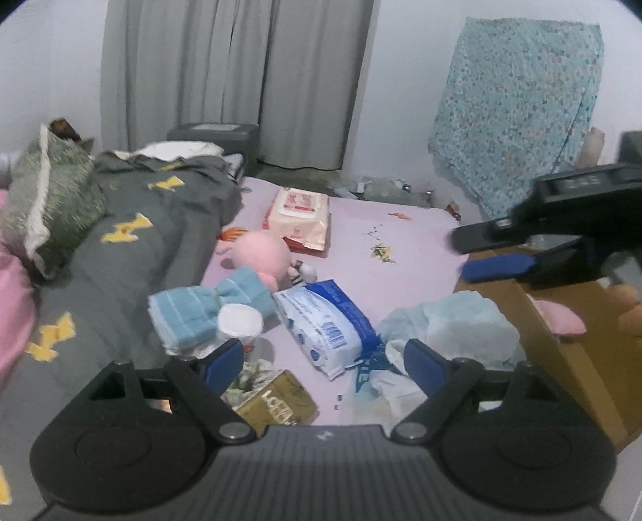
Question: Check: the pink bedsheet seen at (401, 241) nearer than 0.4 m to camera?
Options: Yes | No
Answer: No

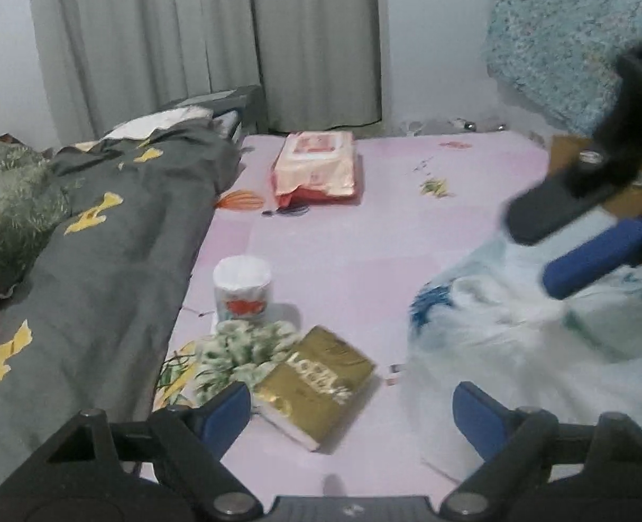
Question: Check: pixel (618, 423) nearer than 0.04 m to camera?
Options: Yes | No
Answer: No

